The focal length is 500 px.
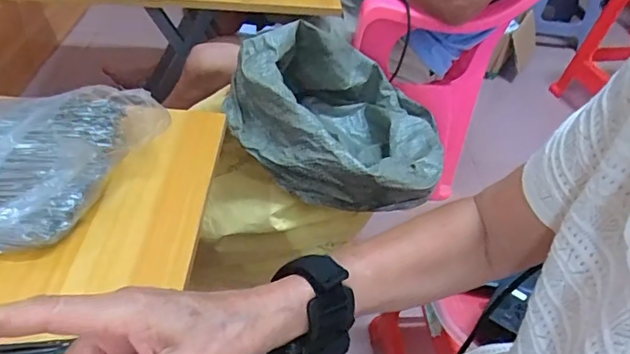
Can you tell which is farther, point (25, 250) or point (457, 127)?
point (457, 127)

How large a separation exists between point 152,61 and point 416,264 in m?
1.324

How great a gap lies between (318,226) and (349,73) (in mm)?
290

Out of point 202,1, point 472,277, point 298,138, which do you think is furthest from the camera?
point 202,1

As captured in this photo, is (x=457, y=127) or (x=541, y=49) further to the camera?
(x=541, y=49)

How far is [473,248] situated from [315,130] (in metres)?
0.299

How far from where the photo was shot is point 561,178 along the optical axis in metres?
0.304

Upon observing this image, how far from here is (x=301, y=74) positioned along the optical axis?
830 millimetres

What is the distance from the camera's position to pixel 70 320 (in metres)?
0.235

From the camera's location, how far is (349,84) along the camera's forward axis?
870 mm

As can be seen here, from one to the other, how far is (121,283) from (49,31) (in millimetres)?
1404

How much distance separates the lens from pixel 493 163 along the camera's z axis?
6.377ft

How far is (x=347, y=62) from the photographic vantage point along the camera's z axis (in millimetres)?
854

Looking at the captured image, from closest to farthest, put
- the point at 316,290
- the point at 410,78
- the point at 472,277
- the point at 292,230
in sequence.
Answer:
the point at 316,290 < the point at 472,277 < the point at 292,230 < the point at 410,78

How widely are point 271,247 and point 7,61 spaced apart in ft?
3.979

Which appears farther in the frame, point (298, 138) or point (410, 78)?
point (410, 78)

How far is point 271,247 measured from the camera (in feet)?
2.477

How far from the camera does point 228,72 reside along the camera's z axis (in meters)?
0.894

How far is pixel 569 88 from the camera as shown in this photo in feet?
5.350

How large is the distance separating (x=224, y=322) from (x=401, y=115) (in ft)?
2.077

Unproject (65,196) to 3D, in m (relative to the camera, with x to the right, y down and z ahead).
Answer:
(-0.208, 0.016, 0.421)

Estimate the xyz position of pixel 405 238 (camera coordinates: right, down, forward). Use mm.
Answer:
(64, 43, 358)

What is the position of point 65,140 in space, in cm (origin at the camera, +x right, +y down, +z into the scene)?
(-23.6, -3.4, 47.6)
